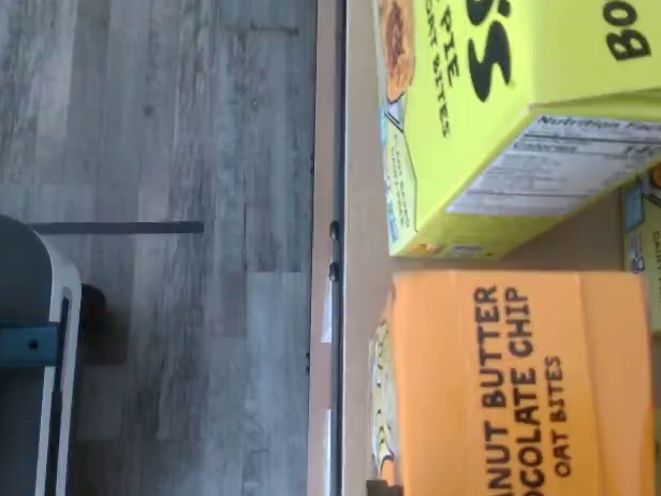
What distance is there between point x=469, y=232 and point x=632, y=189?
A) 4.7 cm B) 9.0 cm
B
point x=379, y=91 or point x=193, y=329 nearer to camera
A) point x=379, y=91 B) point x=193, y=329
A
Which is at a greater distance from the camera, point x=313, y=124 or point x=469, y=232?
A) point x=469, y=232 B) point x=313, y=124
B
What is the range offset of point x=632, y=189 behind point x=590, y=128?
A) 13.0 cm B) 19.3 cm C) 28.7 cm
A
